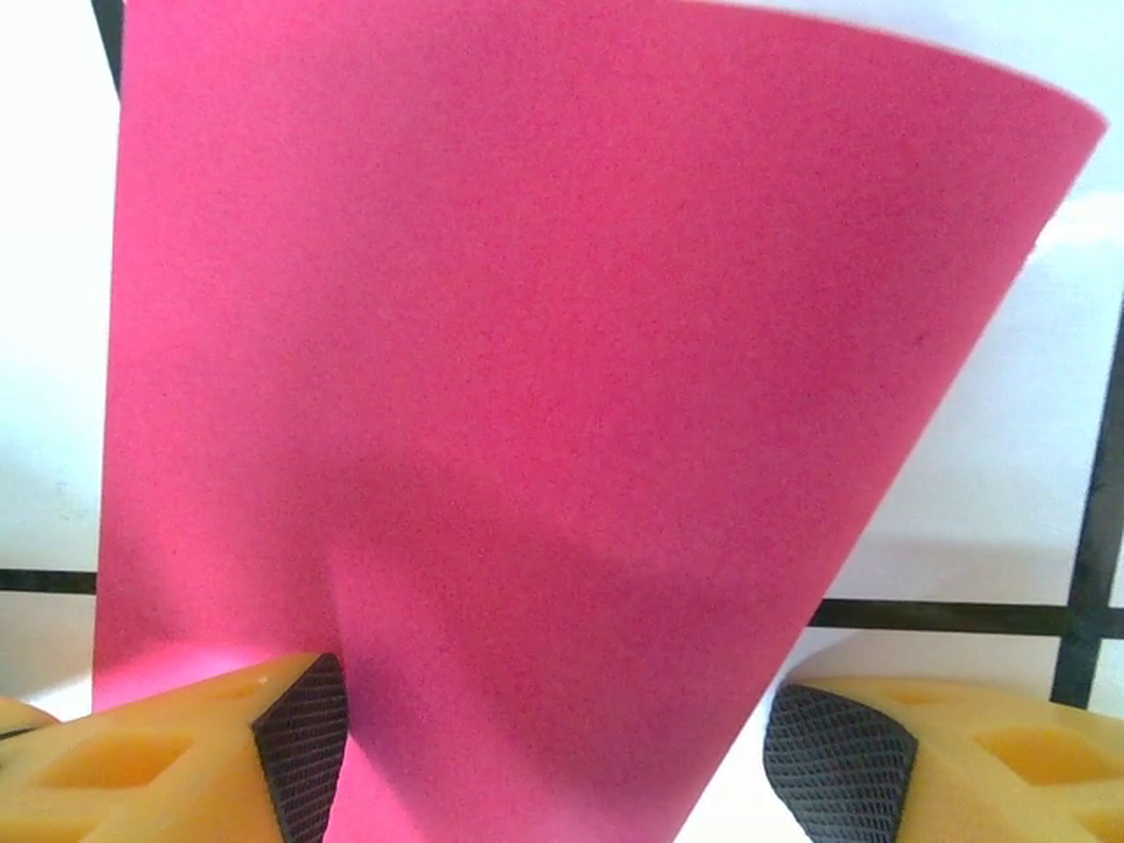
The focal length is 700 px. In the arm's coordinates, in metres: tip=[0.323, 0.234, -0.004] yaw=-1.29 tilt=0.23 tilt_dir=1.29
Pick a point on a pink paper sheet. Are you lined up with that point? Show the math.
Pink paper sheet: at (545, 325)
Spot straight below the gripper: (576, 685)
Gap right in the image ≈ 0.000 m
Gap up in the image ≈ 0.050 m
Image right, in the arm's axes = (cos(yaw), sin(yaw)) = (cos(-1.29), sin(-1.29)) = (0.277, -0.961)
Image up, in the arm's axes = (-sin(yaw), cos(yaw)) = (0.961, 0.277)
Move = gap right × image right + gap up × image up = 0.000 × (0.277, -0.961) + 0.050 × (0.961, 0.277) = (0.048, 0.014) m
Target = tip + move = (0.323, 0.234) + (0.048, 0.014) = (0.371, 0.248) m
Length of the move = √(0.048² + 0.014²) = 0.050 m
Lined up (within 0.02 m)? 0.050 ≥ 0.02, so no
